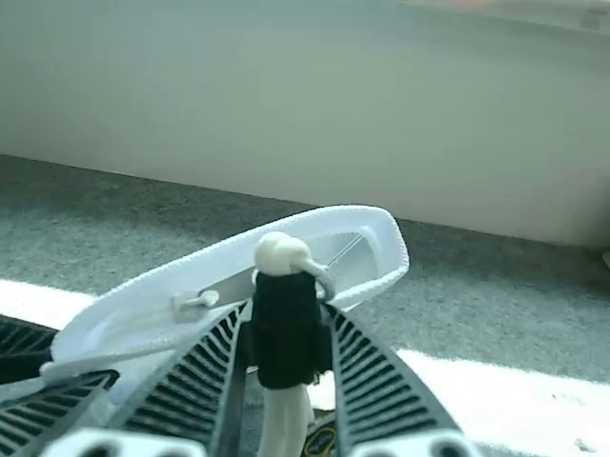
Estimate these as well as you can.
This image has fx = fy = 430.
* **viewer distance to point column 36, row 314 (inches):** 14.0
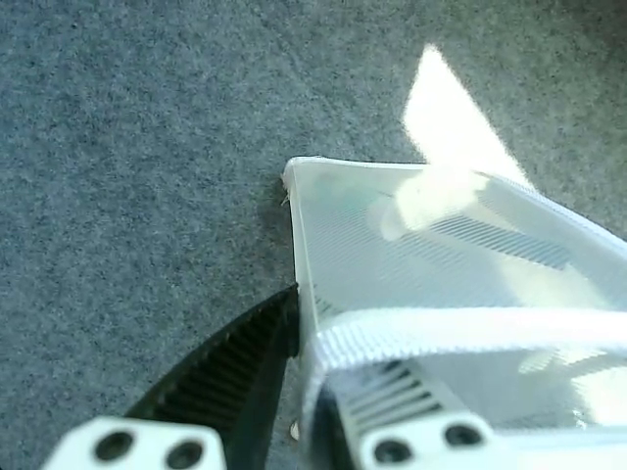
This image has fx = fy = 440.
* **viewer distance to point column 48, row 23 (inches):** 11.0
